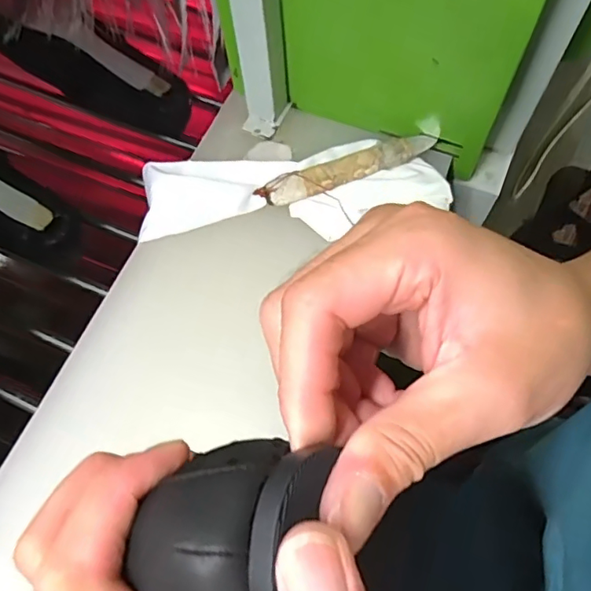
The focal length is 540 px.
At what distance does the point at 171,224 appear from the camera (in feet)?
1.627

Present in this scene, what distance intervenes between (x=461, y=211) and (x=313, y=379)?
44.4 cm

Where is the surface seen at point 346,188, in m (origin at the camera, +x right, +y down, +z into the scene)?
(0.047, -0.097, 0.490)

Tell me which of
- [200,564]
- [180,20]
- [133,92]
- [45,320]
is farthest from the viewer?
[45,320]

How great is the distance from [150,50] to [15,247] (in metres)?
0.269

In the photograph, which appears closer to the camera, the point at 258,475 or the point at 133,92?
the point at 258,475

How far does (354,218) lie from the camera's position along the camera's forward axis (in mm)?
480

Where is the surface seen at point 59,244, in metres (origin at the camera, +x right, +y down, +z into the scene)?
(-0.236, -0.051, 0.541)

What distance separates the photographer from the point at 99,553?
0.503 ft

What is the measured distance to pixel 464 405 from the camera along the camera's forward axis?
0.548 ft

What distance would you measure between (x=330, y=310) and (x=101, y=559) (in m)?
0.097

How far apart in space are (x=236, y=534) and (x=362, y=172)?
397 millimetres

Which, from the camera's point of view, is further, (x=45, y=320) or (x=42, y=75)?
(x=45, y=320)

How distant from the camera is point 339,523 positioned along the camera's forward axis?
0.148m

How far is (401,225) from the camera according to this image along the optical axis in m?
0.173

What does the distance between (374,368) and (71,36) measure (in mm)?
534

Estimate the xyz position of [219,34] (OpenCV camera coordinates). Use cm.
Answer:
(-7.0, -24.0, 49.7)

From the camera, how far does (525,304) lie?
17.5 cm

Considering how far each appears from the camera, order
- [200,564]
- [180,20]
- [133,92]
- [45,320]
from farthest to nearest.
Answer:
1. [45,320]
2. [133,92]
3. [180,20]
4. [200,564]

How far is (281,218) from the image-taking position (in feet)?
1.620

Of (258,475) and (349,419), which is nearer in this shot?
(258,475)

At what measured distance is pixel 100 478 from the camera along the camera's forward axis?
0.544 feet

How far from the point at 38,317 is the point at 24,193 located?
0.911 feet
